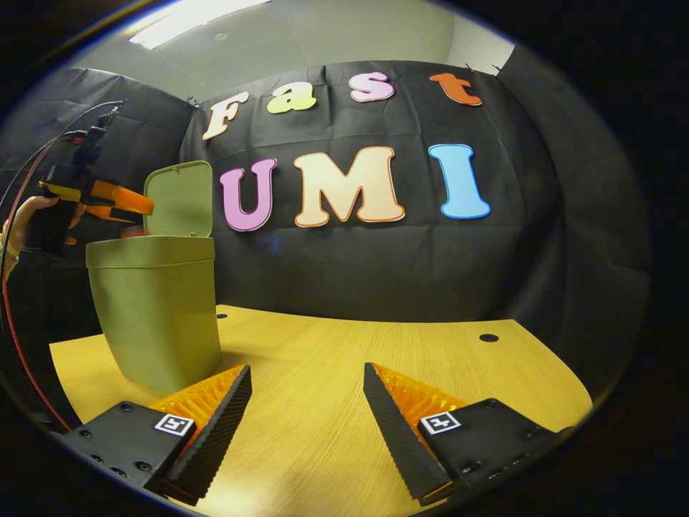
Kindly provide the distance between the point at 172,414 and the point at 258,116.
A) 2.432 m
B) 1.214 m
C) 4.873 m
B
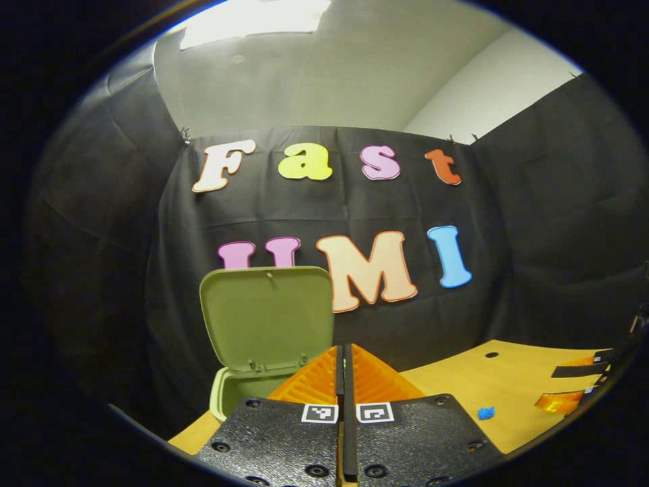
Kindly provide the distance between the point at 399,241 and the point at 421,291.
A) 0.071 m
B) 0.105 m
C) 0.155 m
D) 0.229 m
D
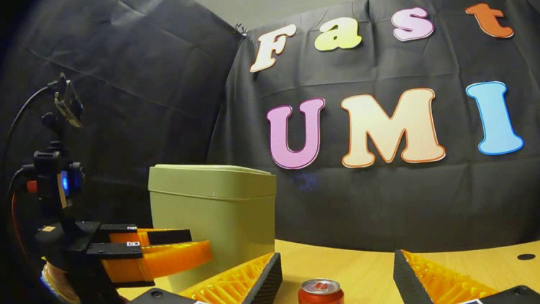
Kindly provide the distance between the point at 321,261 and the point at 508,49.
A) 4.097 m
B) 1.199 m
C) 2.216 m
B
